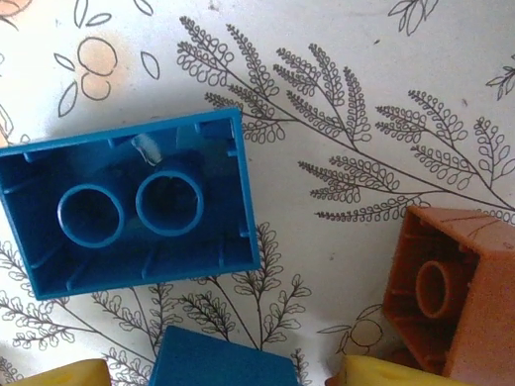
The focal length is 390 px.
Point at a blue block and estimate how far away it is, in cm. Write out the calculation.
Position in the image: (156, 205)
Opposite edges: (9, 221), (248, 188)
Apparent size = √((248 - 9)² + (221 - 188)²) = 241 px
True size ≈ 4.7 cm
Depth = focal length · true size / apparent size = 390 · 4.7 / 241 = 7.6 cm
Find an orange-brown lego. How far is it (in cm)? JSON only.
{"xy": [450, 313], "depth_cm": 8.3}
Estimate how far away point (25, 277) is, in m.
0.105
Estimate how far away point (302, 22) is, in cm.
8.4
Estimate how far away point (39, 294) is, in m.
0.079
